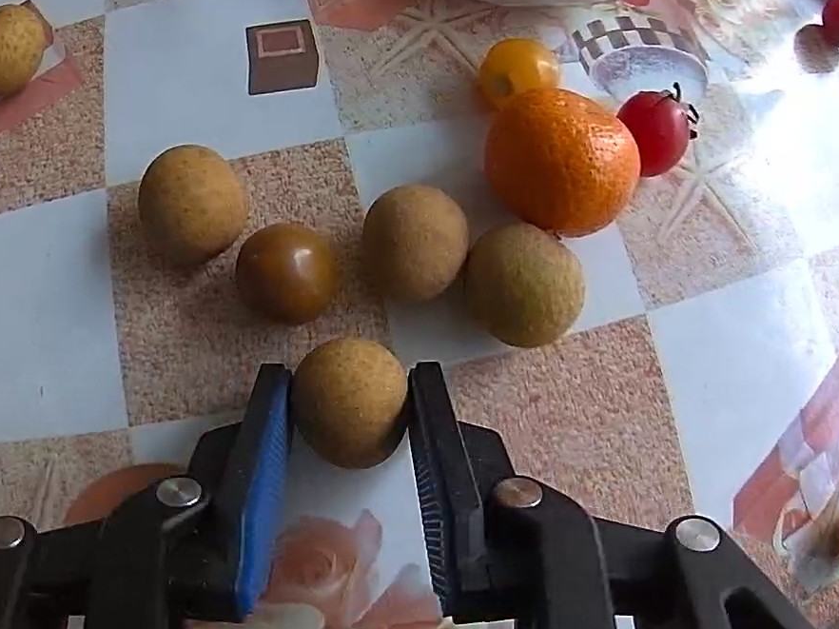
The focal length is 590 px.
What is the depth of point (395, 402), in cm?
10.9
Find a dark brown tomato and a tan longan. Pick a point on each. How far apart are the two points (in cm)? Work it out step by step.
Dark brown tomato: at (286, 272), depth ≈ 12.1 cm
Tan longan: at (350, 403), depth ≈ 10.6 cm
Difference across the image ≈ 2.7 cm
Depth difference = 12.1 - 10.6 = 1.5 cm
Total distance = √(difference across the image² + depth difference²) = √(2.7² + 1.5²) = 3.1 cm
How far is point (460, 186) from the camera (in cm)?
14.8
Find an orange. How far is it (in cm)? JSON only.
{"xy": [561, 161], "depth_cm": 11.8}
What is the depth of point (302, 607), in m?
0.112
